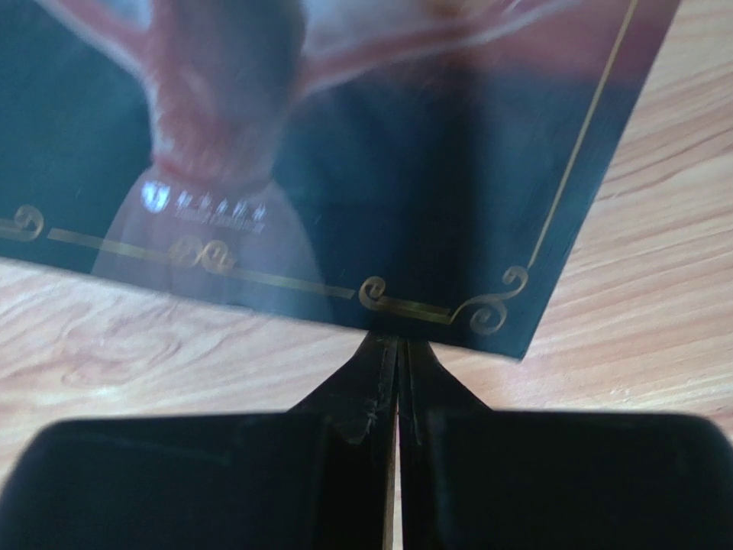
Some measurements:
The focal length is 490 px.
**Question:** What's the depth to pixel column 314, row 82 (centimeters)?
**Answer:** around 9.7 centimetres

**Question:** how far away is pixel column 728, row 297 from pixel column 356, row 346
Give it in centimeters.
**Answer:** around 13.3 centimetres

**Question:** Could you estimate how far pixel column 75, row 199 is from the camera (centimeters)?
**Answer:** around 10.6 centimetres

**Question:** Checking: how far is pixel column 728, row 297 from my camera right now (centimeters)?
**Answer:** around 16.5 centimetres

